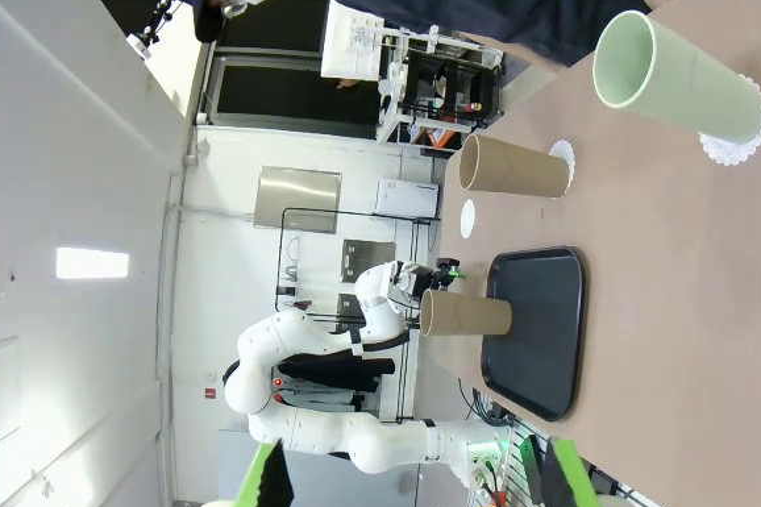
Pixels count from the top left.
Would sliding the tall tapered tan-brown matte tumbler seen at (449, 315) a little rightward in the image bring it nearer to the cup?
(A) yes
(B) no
A
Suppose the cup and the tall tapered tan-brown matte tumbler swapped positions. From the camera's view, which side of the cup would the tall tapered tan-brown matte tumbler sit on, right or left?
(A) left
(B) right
B
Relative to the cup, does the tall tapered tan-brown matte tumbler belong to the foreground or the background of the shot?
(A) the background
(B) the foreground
A
